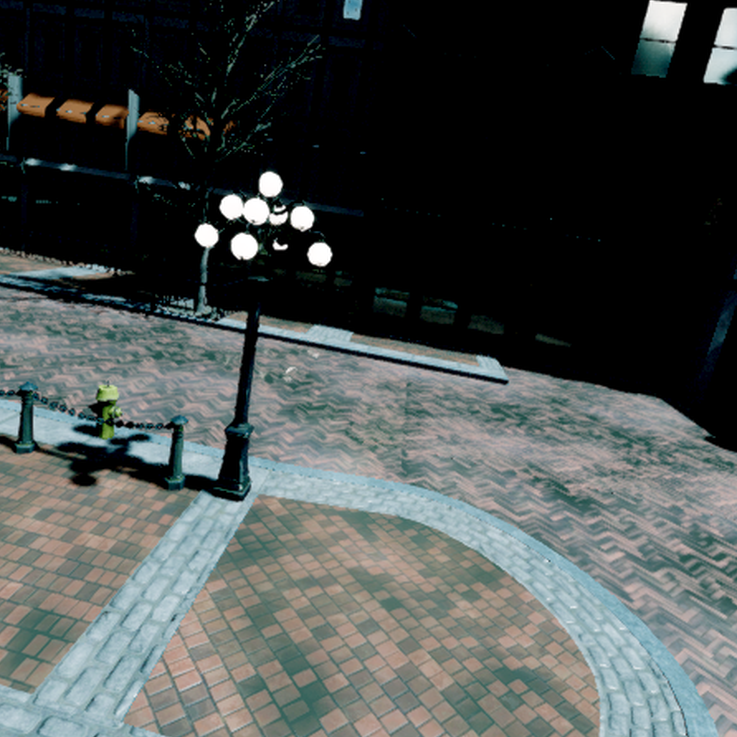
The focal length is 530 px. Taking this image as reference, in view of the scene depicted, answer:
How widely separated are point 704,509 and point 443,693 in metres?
6.58

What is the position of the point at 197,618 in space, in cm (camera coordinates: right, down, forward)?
(-145, 208, 440)

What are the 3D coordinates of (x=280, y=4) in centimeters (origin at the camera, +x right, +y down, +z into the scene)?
(-321, -1301, 1804)

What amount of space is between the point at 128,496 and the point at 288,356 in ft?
24.6

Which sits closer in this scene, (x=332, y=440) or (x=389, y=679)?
(x=389, y=679)

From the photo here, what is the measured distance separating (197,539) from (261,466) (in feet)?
5.87

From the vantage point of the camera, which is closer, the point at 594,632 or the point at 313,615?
the point at 313,615

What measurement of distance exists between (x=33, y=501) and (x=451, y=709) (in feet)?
14.7

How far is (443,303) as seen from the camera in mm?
16381

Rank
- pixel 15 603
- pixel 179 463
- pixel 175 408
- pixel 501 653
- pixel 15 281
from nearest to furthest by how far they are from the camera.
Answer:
pixel 15 603
pixel 501 653
pixel 179 463
pixel 175 408
pixel 15 281

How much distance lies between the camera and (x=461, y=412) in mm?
11339

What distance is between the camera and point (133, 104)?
18628 millimetres

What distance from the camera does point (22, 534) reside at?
4.87 m

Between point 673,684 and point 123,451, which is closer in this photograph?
point 673,684

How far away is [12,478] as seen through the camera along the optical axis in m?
5.68

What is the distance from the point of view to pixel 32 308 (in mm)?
13035

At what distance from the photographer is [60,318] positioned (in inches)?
497

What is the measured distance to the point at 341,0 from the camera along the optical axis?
59.1 ft

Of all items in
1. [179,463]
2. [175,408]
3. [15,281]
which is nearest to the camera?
[179,463]

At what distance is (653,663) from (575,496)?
3.36 m

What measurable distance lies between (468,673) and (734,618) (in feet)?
11.8

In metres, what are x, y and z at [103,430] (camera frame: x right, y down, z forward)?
(-3.61, 0.83, 6.88)

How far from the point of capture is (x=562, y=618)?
18.2ft
